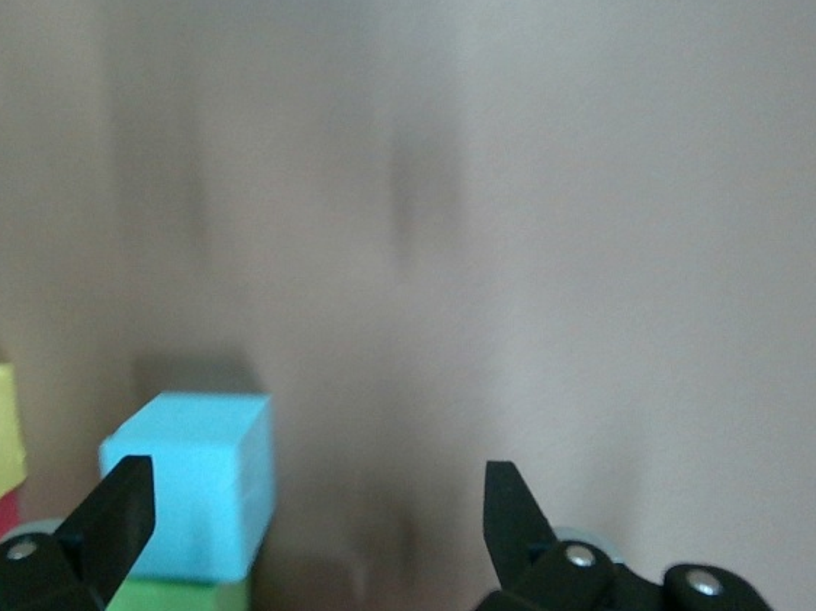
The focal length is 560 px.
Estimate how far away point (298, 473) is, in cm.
29.0
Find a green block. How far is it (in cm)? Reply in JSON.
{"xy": [143, 598], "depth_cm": 23.6}
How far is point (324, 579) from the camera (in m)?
0.297
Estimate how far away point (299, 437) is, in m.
0.286
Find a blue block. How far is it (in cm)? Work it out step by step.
Position in the image: (208, 441)
Opposite edges: (187, 394), (187, 579)
Span in the image = 579 − 394 = 185 px
Real span ≈ 8.4 cm
Depth = focal length × real span ÷ span in the image = 560 × 8.4 ÷ 185 = 25.4 cm
